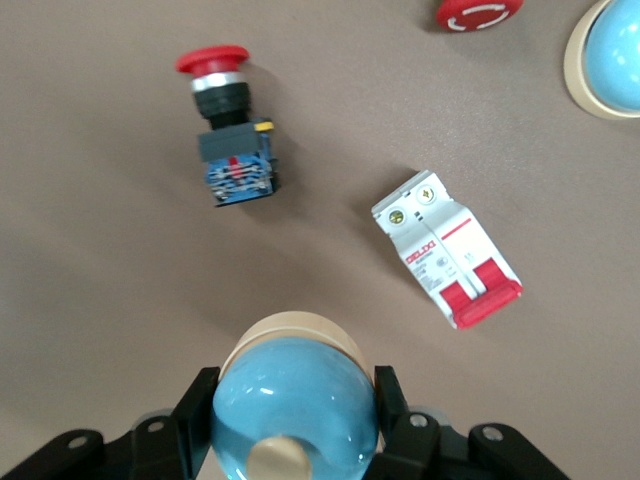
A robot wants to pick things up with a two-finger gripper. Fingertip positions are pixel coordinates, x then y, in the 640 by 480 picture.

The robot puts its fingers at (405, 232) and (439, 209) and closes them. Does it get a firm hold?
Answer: No

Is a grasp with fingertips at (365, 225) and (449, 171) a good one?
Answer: Yes

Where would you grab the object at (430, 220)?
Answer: [[389, 275], [489, 206]]

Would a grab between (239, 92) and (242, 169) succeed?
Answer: No

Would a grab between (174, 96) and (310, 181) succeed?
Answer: Yes

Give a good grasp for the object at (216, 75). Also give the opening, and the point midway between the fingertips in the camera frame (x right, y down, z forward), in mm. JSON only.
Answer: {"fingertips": [[191, 140], [294, 117]], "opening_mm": 60, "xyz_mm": [-45, -63, 215]}

